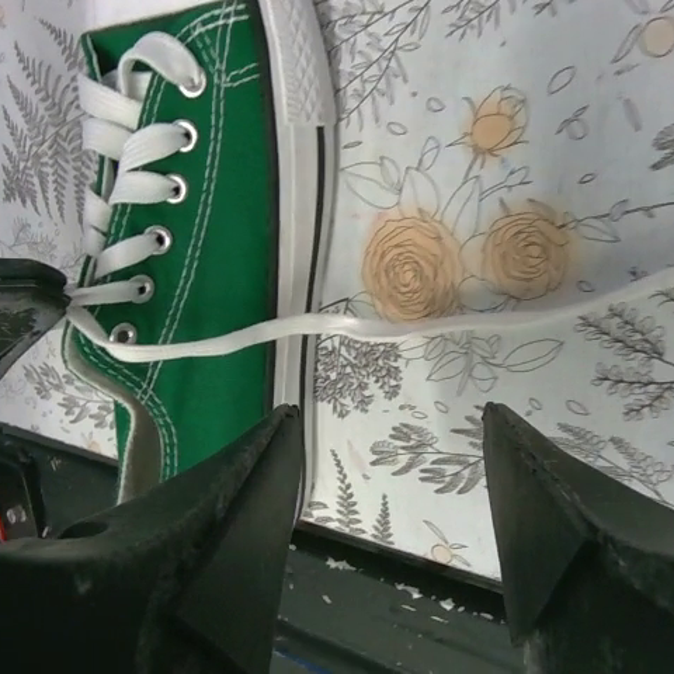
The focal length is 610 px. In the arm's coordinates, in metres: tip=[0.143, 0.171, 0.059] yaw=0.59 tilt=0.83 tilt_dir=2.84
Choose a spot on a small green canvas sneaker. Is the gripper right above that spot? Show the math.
Small green canvas sneaker: pixel (204, 87)
Spot straight below the gripper: (495, 361)
Offset right in the picture ~ -0.082 m
Offset up in the picture ~ 0.085 m
Picture right, in the arm's axes = (cos(yaw), sin(yaw)) = (cos(0.59), sin(0.59)) = (0.831, 0.556)
Picture up, in the arm's axes = (-sin(yaw), cos(yaw)) = (-0.556, 0.831)
Move = offset right * picture right + offset up * picture up = -0.082 * (0.831, 0.556) + 0.085 * (-0.556, 0.831) = (-0.115, 0.025) m
Target = tip + move = (0.143, 0.171) + (-0.115, 0.025) = (0.028, 0.196) m
Distance to move = sqrt((-0.115)**2 + 0.025**2) = 0.118 m
Lined up (within 0.02 m)? 0.118 >= 0.02, so no
